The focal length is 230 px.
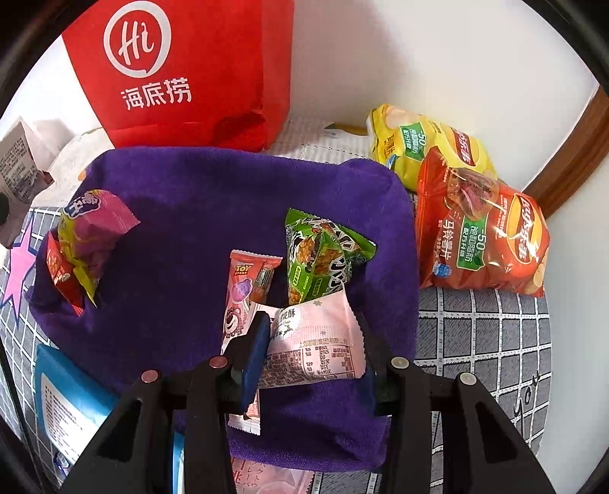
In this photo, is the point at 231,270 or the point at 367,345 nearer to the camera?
the point at 367,345

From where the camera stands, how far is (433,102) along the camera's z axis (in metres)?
0.23

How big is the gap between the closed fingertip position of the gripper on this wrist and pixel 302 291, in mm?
19

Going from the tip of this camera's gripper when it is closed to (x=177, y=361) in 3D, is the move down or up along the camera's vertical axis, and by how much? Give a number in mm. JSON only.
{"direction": "down", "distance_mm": 36}

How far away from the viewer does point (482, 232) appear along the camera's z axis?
0.15 metres

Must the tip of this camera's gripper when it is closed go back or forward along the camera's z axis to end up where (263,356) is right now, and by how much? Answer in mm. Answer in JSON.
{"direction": "back", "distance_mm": 37}

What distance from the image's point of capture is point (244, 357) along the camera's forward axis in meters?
0.08

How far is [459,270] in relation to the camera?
15.7cm

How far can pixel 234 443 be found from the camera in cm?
9.5

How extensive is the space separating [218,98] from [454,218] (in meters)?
0.21

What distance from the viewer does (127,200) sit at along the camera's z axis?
0.18m

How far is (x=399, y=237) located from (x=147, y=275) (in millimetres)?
198

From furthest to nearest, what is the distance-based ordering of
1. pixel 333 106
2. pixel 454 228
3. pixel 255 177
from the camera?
pixel 333 106 → pixel 255 177 → pixel 454 228

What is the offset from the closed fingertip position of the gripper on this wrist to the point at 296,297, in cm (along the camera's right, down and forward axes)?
(-0.9, -1.3, 1.2)

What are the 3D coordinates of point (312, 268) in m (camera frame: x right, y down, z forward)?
(0.002, 0.006, 0.127)

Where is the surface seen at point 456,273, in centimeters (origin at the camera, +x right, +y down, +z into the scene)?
(11.5, 1.2, 15.8)

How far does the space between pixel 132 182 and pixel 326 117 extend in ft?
0.84

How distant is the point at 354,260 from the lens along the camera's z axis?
0.16 metres

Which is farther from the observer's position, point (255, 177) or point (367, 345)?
point (255, 177)

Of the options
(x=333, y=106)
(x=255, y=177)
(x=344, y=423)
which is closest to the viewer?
(x=344, y=423)

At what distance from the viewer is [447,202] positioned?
15.3 cm

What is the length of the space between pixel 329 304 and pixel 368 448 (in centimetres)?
9.0

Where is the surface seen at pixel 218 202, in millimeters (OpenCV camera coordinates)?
(-79, -48, 188)

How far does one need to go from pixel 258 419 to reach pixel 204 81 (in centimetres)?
24.0

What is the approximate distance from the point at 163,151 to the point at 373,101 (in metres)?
0.26

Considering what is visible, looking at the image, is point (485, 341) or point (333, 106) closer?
point (485, 341)

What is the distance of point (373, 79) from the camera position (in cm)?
21.9
